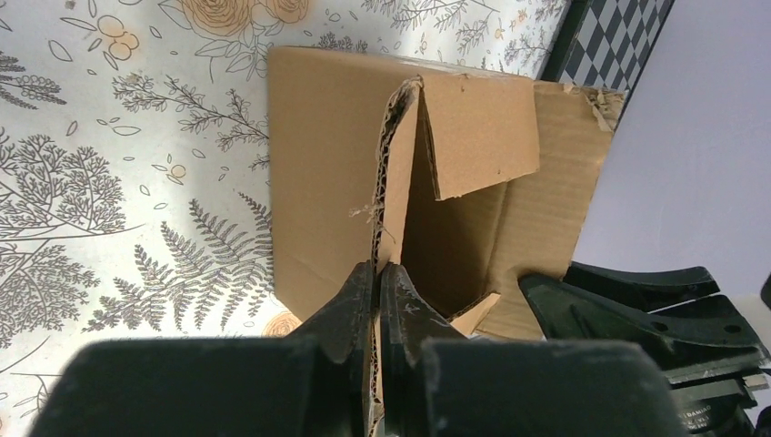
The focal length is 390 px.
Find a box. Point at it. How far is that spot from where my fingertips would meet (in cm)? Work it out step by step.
Where the fingertips would meet: pixel (381, 272), depth ≈ 14.9 cm
Box: pixel (437, 158), depth ≈ 15.2 cm
Ahead = object depth - fingertip depth = 15.2 - 14.9 = 0.3 cm
Right of the fingertips ≈ 2.2 cm
Down from the fingertips ≈ -4.3 cm
Distance = √(ahead² + right² + down²) = √(0.3² + 2.2² + (-4.3)²) = 4.8 cm
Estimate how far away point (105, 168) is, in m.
0.19
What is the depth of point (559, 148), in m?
0.21
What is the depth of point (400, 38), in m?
0.29
